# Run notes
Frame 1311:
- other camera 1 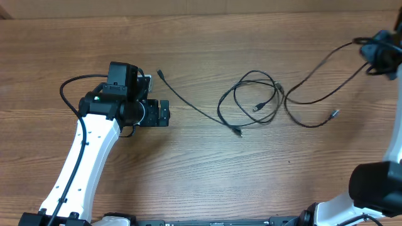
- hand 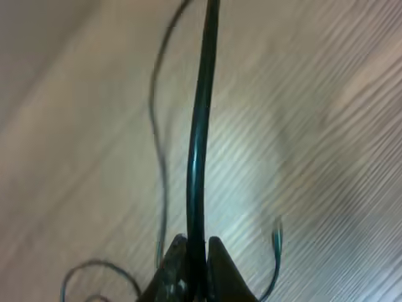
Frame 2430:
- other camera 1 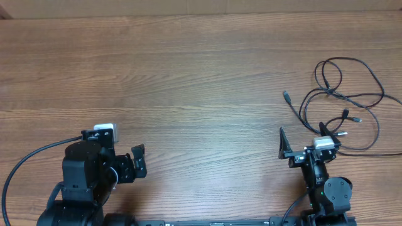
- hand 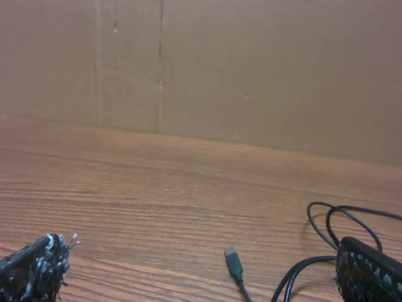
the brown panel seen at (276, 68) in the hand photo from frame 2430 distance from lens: 22 in
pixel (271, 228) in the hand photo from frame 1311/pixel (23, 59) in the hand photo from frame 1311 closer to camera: pixel (271, 228) in the hand photo from frame 1311
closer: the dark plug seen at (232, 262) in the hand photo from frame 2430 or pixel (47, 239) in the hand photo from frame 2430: pixel (47, 239) in the hand photo from frame 2430
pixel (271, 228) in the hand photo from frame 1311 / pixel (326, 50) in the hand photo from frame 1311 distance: 9 in
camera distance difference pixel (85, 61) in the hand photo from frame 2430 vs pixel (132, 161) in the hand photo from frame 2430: 3 in
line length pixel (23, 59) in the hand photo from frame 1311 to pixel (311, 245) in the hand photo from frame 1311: 18 in
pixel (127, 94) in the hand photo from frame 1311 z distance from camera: 15 in
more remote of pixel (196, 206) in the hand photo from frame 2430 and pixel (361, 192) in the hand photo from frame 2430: pixel (361, 192) in the hand photo from frame 2430
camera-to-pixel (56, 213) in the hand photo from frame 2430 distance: 15 in
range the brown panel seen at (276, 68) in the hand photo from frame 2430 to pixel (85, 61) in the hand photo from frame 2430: 16 in
